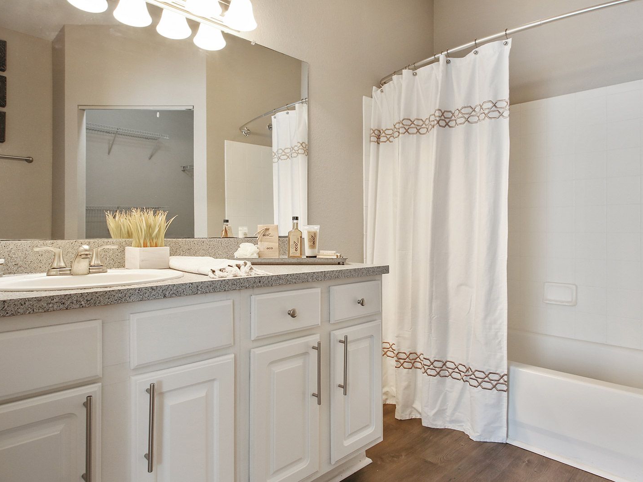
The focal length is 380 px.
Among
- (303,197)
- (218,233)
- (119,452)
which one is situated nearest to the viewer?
(119,452)

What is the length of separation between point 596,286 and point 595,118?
0.97m

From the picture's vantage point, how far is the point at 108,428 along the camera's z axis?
0.90m

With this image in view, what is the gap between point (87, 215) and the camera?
53.0 inches

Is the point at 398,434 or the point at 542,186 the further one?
the point at 542,186

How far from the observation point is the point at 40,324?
805mm

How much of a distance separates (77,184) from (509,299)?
2.47 m

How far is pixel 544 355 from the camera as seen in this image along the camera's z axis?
2.28 metres

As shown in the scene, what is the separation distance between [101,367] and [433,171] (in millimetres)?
1686

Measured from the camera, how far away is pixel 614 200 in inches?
82.7

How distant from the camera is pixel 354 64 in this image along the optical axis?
7.48 feet

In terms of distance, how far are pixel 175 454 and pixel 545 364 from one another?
2.16 m

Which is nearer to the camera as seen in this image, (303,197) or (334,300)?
(334,300)

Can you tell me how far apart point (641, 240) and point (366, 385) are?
173 centimetres

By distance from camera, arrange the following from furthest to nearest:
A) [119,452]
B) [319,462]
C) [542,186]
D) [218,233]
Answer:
[542,186] → [218,233] → [319,462] → [119,452]

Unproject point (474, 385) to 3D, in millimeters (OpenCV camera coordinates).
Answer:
(752, 709, 1860)

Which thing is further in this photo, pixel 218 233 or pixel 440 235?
pixel 440 235

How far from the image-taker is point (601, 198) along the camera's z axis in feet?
7.04

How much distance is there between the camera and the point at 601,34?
2156 mm

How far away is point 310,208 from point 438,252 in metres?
0.72

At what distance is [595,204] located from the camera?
2.16 meters

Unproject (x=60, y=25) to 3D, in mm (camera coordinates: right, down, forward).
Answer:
(-868, -719, 1293)

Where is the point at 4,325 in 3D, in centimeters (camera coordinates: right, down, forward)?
(-62, 17, 76)
